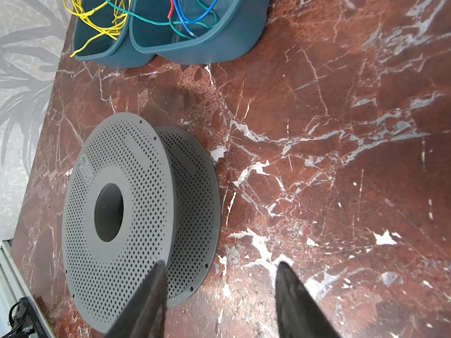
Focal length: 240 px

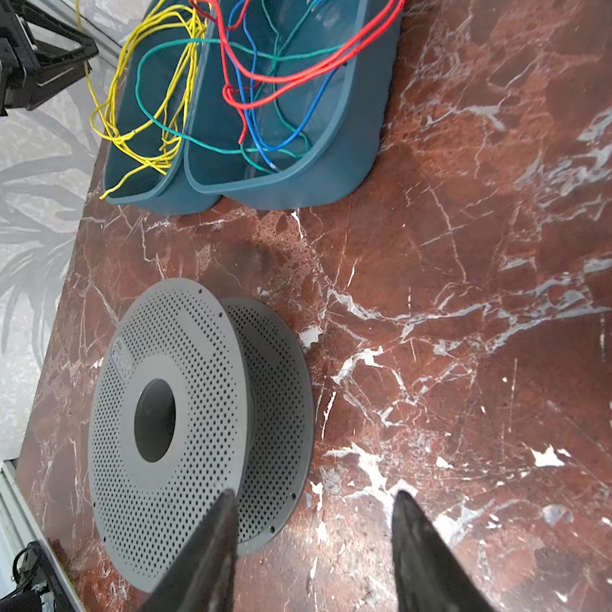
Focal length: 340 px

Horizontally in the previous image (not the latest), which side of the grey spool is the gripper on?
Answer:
right
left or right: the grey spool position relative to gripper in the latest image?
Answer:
left
